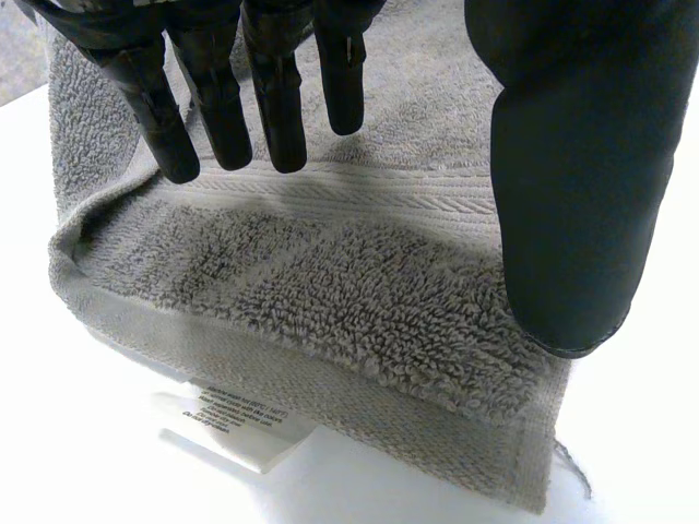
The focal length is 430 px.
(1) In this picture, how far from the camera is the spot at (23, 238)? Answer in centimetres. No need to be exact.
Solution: ~24 cm
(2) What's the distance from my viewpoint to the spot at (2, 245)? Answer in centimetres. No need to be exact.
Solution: ~24 cm
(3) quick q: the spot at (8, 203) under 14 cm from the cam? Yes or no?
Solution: No
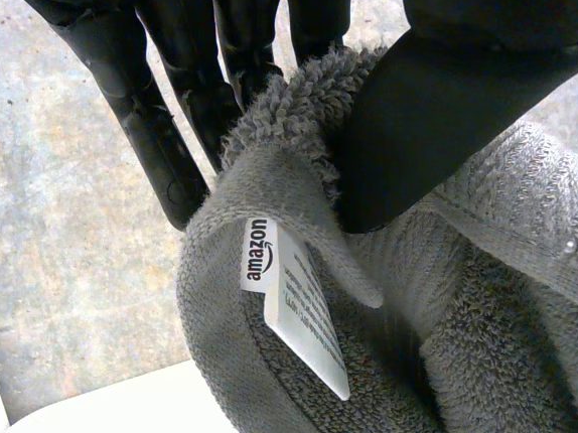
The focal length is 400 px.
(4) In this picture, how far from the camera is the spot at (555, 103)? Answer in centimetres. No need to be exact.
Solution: ~82 cm
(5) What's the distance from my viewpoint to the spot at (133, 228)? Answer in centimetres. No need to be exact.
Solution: ~65 cm
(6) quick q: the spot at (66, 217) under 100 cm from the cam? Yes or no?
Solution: Yes
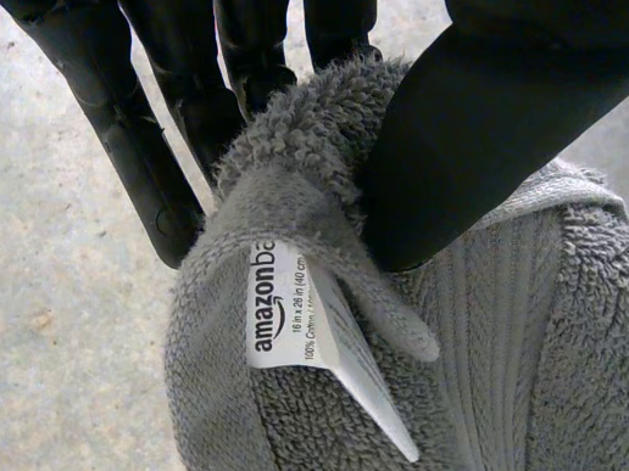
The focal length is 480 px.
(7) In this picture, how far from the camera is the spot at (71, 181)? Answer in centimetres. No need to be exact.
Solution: ~68 cm
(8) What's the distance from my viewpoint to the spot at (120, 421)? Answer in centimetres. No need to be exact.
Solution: ~64 cm
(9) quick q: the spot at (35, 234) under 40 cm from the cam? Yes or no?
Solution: No
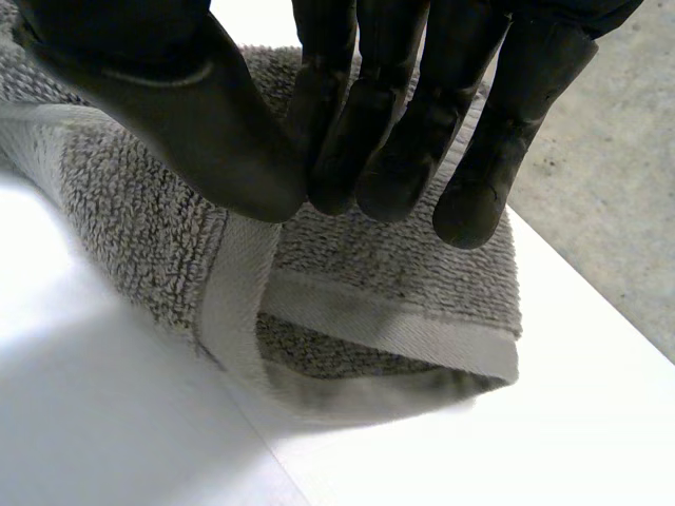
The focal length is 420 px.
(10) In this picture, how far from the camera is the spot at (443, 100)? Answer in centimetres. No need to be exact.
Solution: ~12 cm
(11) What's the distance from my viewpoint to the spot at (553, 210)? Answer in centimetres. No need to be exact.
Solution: ~56 cm
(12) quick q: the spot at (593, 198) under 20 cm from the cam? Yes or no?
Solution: No
